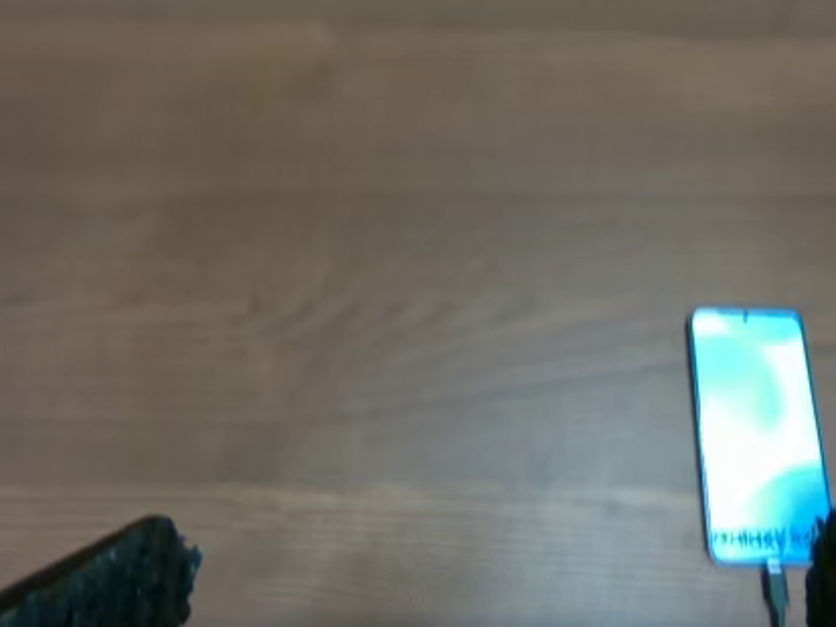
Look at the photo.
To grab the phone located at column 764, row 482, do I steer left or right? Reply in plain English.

The side of the gripper that the phone located at column 764, row 482 is on is the right.

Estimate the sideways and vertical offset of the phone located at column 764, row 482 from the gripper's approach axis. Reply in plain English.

Aligning the claw with the phone located at column 764, row 482 in the gripper's frame takes 0.15 m to the right and 0.19 m down.

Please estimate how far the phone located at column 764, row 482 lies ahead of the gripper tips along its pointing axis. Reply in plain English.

To be level with the phone located at column 764, row 482, the gripper must still advance 0.24 m.

